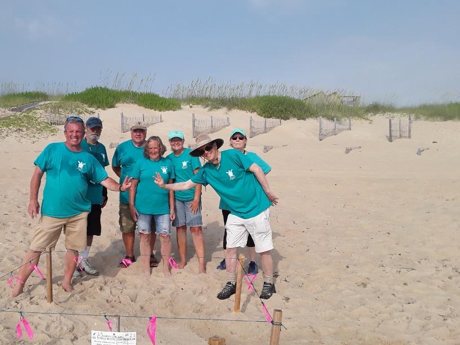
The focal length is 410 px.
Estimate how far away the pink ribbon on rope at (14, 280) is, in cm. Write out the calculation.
Endpoints: (17, 276), (8, 286)
Physical size ~ 13.4 cm
Size in the image = sqrt((17 - 8)**2 + (286 - 276)**2) = 13 px
Distance from the camera = focal length * physical size / size in the image = 410 * 13.4 / 13 = 422.6 cm
